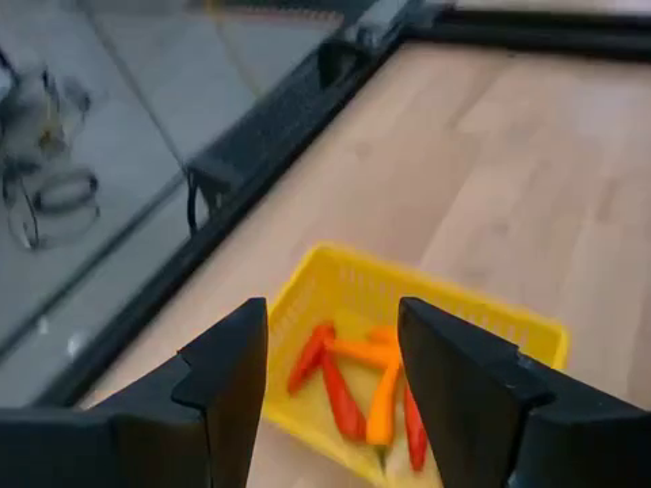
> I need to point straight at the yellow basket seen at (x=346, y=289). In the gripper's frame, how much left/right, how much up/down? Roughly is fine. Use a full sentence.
Aligning the claw with the yellow basket seen at (x=346, y=289) in the gripper's own frame takes 1 inch right and 3 inches down.
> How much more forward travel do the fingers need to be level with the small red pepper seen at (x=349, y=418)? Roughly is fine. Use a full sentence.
The remaining forward travel before the fingers are even with the small red pepper seen at (x=349, y=418) is 4 inches.
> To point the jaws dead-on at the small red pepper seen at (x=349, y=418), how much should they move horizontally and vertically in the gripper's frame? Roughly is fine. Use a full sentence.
Aligning the claw with the small red pepper seen at (x=349, y=418) in the end effector's frame takes 1 inch to the right and 5 inches down.
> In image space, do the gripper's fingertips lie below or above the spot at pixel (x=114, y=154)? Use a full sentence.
The gripper's fingertips appear below the spot at pixel (x=114, y=154) in the picture.
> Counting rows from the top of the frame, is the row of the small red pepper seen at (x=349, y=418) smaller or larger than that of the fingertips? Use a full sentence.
The row number is larger for the small red pepper seen at (x=349, y=418).
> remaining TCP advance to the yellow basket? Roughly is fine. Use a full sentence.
The gripper's remaining advance to be level with the yellow basket is 7 inches.
